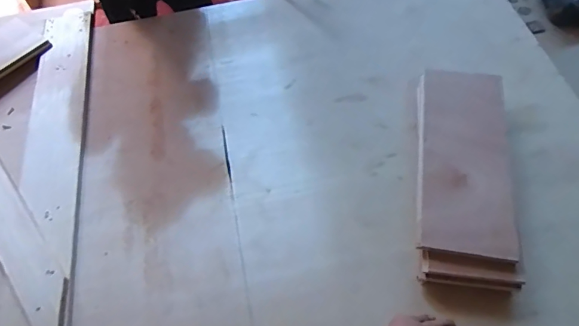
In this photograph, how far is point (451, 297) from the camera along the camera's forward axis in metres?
0.824

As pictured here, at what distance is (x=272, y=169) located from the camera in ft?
3.253

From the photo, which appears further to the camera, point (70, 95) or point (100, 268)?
point (70, 95)

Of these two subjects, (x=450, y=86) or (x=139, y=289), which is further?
(x=450, y=86)

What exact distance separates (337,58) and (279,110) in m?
0.256

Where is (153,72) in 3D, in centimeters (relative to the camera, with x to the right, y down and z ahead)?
(-40.1, -26.5, 118.0)

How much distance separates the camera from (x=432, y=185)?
87.6 cm

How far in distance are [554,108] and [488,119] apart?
0.775 feet

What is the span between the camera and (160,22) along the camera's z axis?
4.222ft

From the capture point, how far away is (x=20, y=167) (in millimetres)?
992

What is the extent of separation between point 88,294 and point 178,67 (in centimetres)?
66.8

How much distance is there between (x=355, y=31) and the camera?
1246 millimetres

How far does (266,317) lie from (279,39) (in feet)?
2.636

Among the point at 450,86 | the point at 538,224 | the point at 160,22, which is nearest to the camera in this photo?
the point at 538,224

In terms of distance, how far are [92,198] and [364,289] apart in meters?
0.660

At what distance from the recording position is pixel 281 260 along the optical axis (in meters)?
0.880

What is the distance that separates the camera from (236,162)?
1.011 metres

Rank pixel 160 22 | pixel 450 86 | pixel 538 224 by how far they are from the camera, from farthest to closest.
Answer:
1. pixel 160 22
2. pixel 450 86
3. pixel 538 224

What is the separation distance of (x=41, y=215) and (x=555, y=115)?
4.145 ft

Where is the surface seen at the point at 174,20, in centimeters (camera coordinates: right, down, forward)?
(-36.6, -45.4, 128.5)

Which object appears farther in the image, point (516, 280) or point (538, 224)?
point (538, 224)

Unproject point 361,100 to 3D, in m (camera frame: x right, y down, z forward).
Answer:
(0.192, -0.170, 1.110)

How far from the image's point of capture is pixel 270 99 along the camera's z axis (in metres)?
1.112
